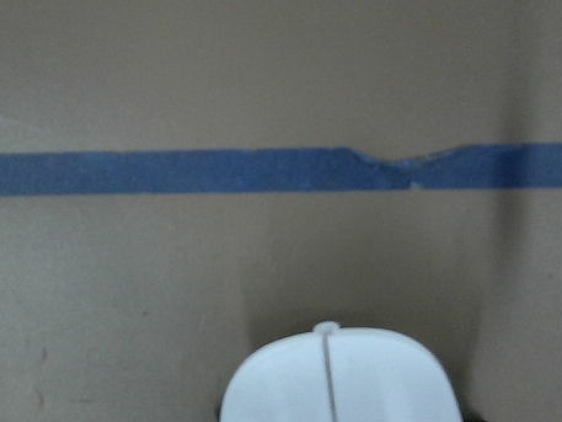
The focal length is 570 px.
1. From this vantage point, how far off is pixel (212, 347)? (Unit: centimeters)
14.5 centimeters
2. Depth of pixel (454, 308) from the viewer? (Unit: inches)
5.4 inches
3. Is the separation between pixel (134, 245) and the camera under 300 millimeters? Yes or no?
yes
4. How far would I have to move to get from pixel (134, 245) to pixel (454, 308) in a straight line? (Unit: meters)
0.079 meters
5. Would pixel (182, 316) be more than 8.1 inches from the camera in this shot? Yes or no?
no
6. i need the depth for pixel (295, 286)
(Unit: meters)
0.139 meters
